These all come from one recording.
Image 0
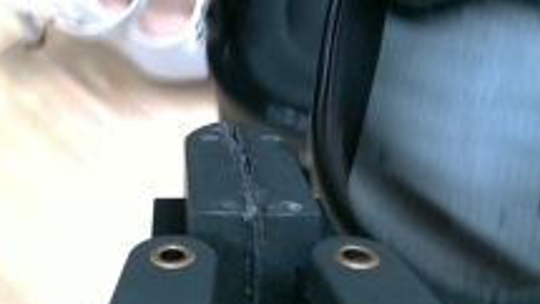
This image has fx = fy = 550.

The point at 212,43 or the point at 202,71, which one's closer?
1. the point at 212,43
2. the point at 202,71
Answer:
1
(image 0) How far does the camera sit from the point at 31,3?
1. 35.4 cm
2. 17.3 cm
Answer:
1
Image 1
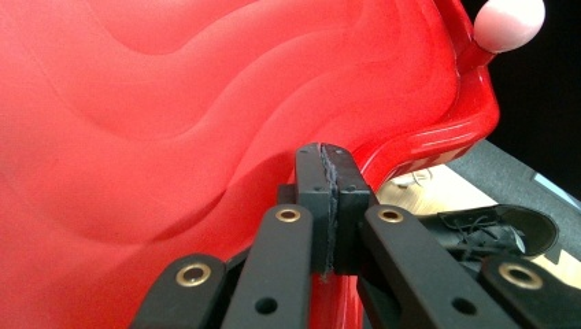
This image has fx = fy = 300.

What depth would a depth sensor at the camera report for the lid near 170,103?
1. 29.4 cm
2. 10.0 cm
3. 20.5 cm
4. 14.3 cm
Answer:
2
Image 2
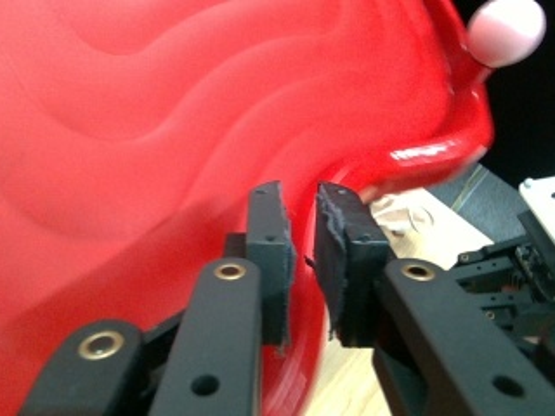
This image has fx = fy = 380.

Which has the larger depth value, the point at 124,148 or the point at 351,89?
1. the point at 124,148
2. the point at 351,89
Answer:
2
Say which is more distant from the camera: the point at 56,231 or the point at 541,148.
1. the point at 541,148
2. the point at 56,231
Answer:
1
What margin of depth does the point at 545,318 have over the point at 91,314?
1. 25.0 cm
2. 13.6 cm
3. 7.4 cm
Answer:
2
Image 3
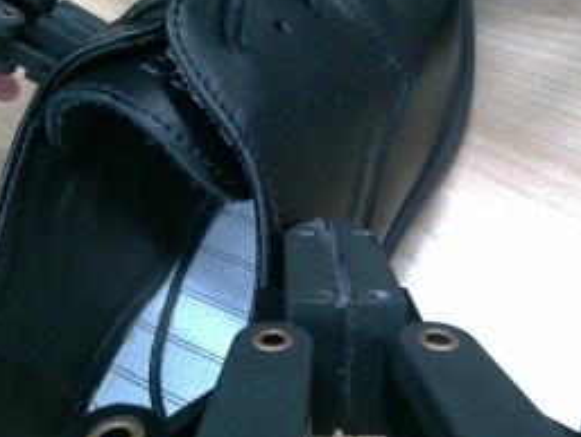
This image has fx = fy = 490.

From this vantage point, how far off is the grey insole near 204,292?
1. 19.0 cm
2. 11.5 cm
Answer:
1
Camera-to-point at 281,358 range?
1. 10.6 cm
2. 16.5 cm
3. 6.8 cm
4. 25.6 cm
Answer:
3
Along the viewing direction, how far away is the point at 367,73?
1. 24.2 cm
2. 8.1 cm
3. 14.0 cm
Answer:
3
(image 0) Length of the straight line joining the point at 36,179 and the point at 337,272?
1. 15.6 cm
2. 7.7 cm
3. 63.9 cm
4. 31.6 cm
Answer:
4
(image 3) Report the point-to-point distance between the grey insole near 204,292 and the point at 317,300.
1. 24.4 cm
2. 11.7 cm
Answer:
2
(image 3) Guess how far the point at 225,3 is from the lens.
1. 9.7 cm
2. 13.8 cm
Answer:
1
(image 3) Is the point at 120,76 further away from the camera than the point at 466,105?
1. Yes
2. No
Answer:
2
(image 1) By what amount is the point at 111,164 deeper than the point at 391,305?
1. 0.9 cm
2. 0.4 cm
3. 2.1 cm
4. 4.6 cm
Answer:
3
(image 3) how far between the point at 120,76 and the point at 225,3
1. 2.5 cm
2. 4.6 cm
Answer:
1
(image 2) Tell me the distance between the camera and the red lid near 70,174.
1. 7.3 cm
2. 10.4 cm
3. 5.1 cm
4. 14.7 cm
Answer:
2
